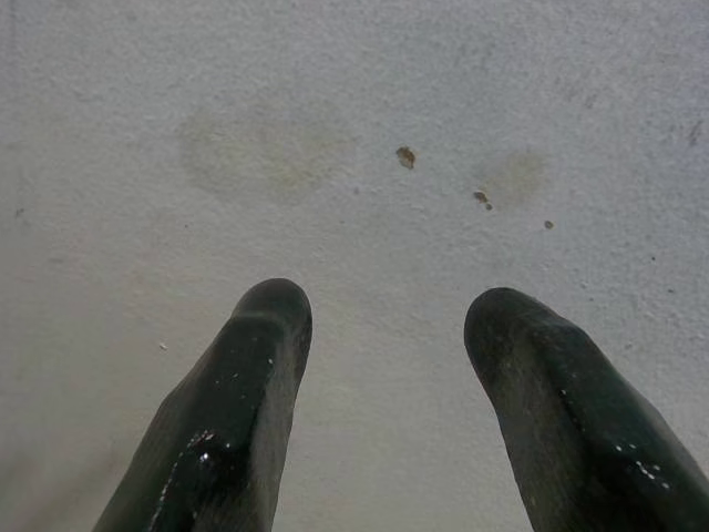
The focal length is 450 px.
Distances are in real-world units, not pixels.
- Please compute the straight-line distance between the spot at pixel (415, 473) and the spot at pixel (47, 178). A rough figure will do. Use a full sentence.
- The actual distance between the spot at pixel (415, 473) and the spot at pixel (47, 178) is close to 10 in.
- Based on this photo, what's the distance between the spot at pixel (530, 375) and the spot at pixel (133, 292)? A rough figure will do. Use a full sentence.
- Measured in 3D, the distance from the spot at pixel (530, 375) to the spot at pixel (133, 292) is 9 in.
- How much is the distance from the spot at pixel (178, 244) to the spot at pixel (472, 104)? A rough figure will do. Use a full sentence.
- Taking depth into account, the spot at pixel (178, 244) and the spot at pixel (472, 104) are 6 in apart.
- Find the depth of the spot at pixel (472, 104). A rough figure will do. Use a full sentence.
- Measured from the camera, the spot at pixel (472, 104) is 6 in away.
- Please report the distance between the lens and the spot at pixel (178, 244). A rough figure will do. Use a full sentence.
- The spot at pixel (178, 244) appears at a camera distance of 9 in.
